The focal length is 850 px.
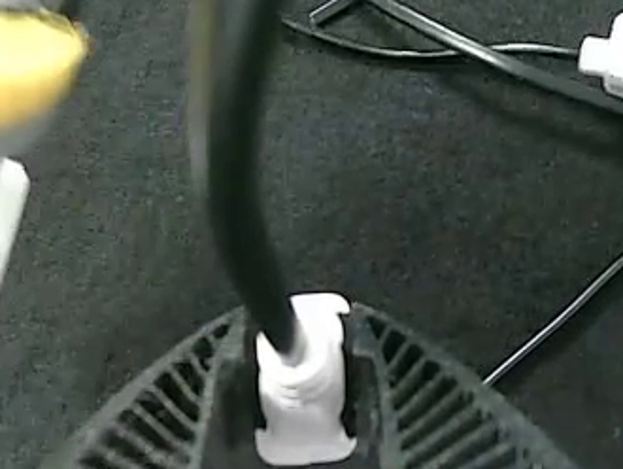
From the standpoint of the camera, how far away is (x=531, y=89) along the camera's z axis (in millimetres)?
250

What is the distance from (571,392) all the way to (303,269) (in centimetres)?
7.9

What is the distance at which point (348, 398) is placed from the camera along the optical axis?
13.4cm

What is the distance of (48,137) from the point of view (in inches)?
10.45

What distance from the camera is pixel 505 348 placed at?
8.87 inches

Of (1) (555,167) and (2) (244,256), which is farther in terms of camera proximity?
(1) (555,167)

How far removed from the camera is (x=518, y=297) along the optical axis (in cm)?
22.9

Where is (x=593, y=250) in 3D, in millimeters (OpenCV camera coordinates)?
(77, 4, 231)

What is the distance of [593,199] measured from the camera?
0.774 ft

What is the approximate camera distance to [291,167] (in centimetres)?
25.2

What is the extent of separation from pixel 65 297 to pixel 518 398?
0.128 meters

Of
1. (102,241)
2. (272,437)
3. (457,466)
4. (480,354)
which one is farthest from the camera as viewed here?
(102,241)

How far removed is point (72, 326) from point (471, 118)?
12.8 centimetres

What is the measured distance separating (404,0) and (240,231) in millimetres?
190

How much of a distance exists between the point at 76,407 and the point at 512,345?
4.63 inches

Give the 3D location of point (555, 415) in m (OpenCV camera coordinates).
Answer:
(0.063, 0.046, 0.218)

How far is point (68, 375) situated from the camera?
0.239 m

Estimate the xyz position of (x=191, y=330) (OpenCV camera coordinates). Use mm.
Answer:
(-33, 26, 238)

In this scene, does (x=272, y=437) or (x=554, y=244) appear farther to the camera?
(x=554, y=244)

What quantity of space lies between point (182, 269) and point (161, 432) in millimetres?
140

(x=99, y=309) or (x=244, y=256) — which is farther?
(x=99, y=309)

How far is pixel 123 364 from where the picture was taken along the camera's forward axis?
0.780ft

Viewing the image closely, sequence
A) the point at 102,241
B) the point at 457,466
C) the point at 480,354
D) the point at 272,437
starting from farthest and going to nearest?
the point at 102,241, the point at 480,354, the point at 272,437, the point at 457,466
